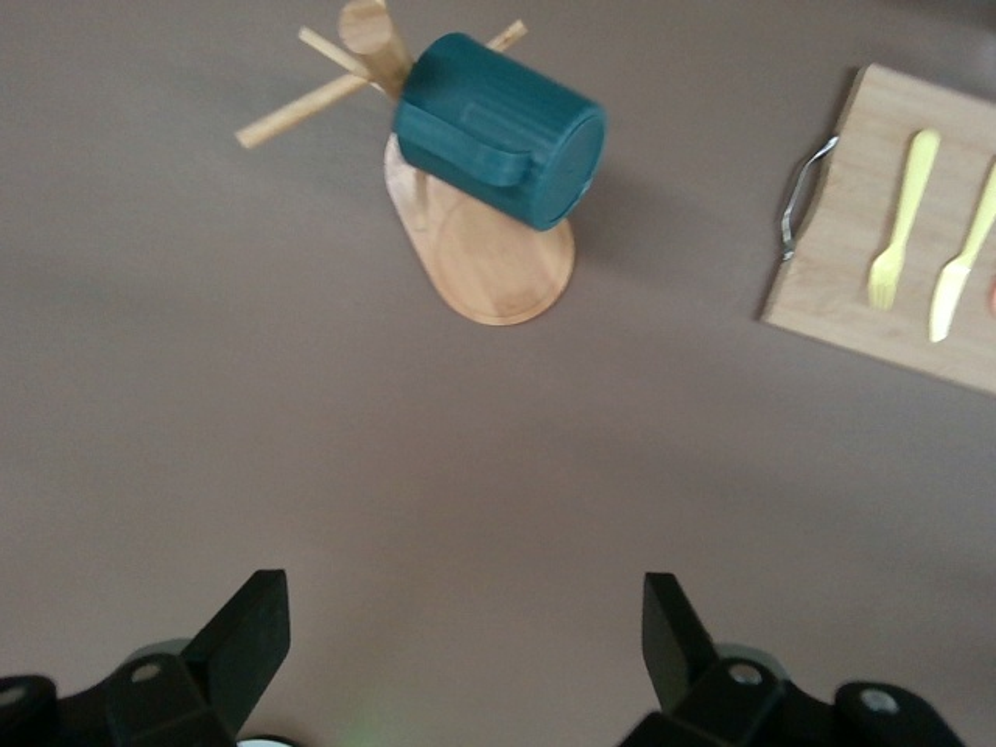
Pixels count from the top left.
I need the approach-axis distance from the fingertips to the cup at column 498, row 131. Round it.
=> 16 cm
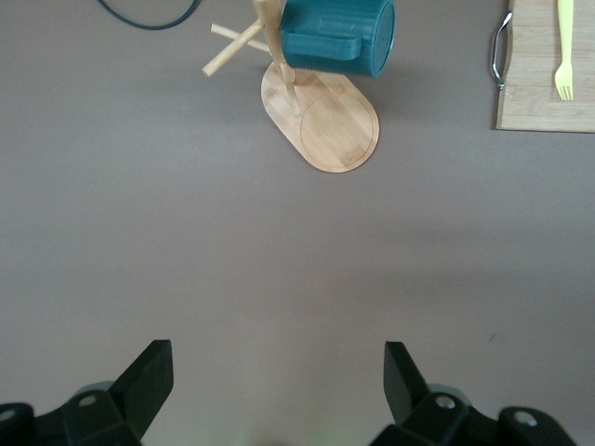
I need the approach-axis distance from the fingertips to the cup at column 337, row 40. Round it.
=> 19 cm
